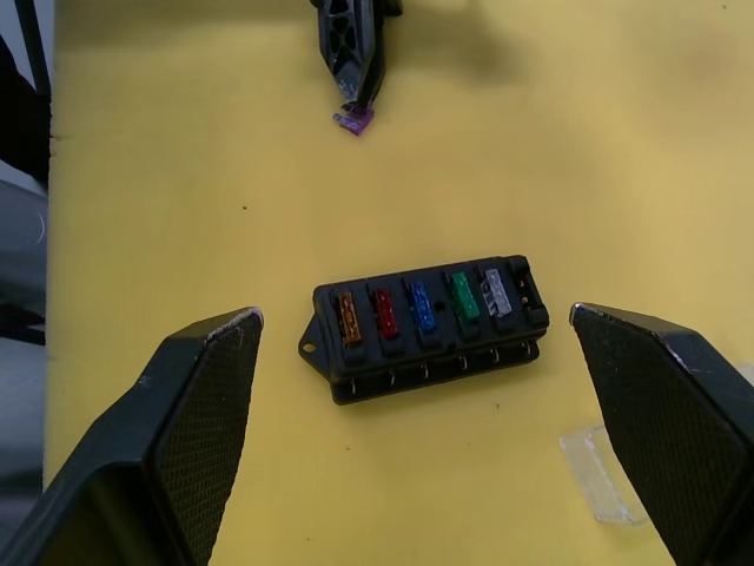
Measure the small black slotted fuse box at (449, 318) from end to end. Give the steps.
Physical size ≈ 9.9 cm
Endpoints: (299, 352), (540, 298)
Size in the image = √((540 - 299)² + (352 - 298)²) = 247 px
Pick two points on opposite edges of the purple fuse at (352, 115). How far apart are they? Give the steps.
Physical size ≈ 1.7 cm
Endpoints: (340, 109), (367, 124)
Size in the image = √((367 - 340)² + (124 - 109)²) = 31 px
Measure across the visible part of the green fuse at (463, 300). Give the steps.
Physical size ≈ 1.9 cm
Endpoints: (453, 275), (471, 320)
Size in the image = √((471 - 453)² + (320 - 275)²) = 48 px
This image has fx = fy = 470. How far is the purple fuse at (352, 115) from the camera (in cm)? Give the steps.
Distance from the camera = focal length × physical size / size in the image = 470 × 1.7 / 31 = 25.8 cm
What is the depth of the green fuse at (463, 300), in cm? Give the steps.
Distance from the camera = focal length × physical size / size in the image = 470 × 1.9 / 48 = 18.6 cm
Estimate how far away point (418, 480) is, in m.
0.179
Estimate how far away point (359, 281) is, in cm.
19.2
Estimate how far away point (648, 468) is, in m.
0.078
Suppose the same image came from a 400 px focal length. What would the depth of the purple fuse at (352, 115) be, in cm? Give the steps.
Distance from the camera = focal length × physical size / size in the image = 400 × 1.7 / 31 = 21.9 cm
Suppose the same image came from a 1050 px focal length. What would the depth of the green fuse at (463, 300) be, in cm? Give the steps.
Distance from the camera = focal length × physical size / size in the image = 1050 × 1.9 / 48 = 41.6 cm
